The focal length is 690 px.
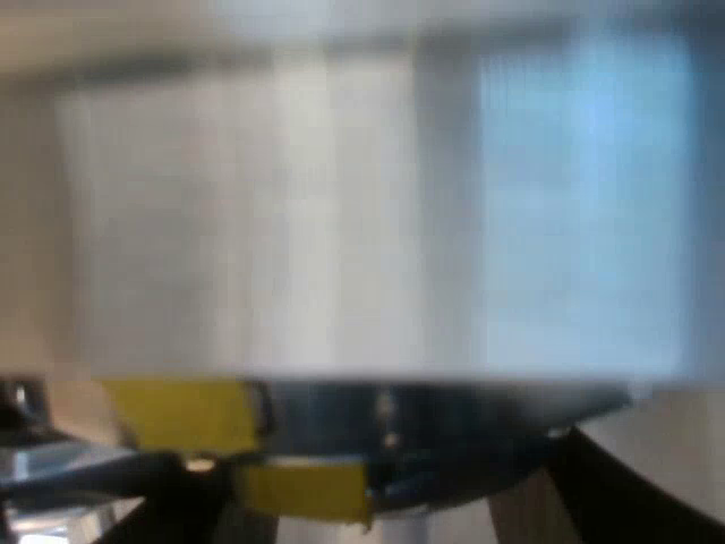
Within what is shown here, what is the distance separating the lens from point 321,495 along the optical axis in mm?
103

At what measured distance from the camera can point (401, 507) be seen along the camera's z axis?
4.14 inches
